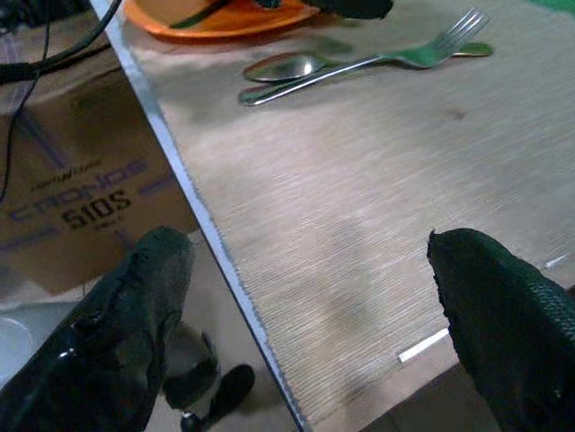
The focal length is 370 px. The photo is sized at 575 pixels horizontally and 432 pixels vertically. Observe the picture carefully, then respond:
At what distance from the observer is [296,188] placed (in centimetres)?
21.1

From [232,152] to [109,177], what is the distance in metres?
0.670

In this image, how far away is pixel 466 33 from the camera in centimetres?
29.0

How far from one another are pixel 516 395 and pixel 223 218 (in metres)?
0.161

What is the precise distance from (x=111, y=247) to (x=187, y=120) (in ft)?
2.611

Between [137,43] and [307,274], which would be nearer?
[307,274]

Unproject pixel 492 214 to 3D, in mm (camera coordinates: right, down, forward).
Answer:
(106, 1, 186)

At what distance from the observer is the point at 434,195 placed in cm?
19.8

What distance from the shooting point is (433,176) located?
20.6 cm

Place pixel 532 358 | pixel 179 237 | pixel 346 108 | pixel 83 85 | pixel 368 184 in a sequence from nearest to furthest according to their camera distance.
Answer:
1. pixel 532 358
2. pixel 179 237
3. pixel 368 184
4. pixel 346 108
5. pixel 83 85

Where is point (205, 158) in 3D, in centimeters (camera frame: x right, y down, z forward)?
(-5.3, -3.4, 23.5)

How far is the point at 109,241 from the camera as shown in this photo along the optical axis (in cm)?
92.6

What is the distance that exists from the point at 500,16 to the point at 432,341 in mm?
292

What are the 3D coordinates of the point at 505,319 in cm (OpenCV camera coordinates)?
(4.1, 2.0, 6.7)

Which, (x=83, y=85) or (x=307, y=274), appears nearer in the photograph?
(x=307, y=274)

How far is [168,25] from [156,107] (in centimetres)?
11.1

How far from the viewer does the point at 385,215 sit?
192 millimetres

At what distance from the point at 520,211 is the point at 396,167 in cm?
6.7

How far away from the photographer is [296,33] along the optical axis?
32.4 centimetres

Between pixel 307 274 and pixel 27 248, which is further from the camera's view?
pixel 27 248

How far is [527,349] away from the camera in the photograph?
6.2cm

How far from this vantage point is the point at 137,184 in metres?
0.844

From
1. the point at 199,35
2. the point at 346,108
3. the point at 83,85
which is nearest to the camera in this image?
the point at 346,108
